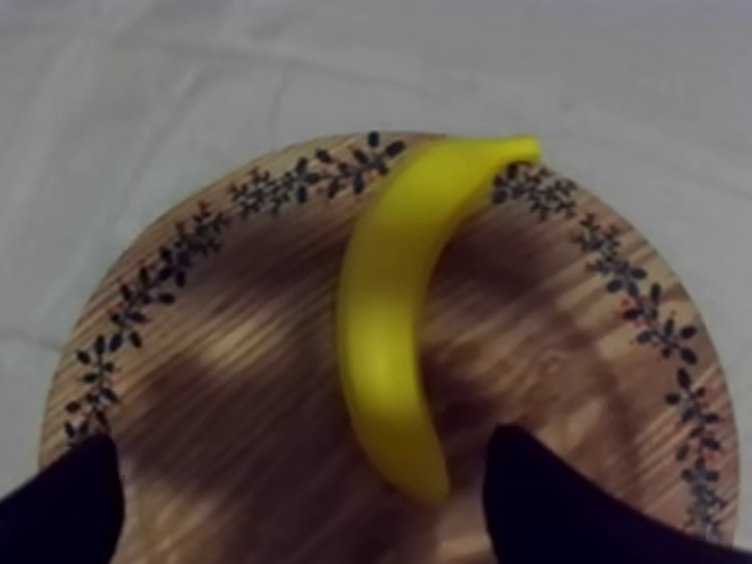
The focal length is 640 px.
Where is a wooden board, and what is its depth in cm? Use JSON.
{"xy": [235, 380], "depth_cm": 26.5}
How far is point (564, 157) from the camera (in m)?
0.267
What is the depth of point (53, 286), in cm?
28.3
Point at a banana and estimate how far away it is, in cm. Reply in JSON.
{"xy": [385, 312], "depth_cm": 22.7}
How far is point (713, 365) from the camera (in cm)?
23.6
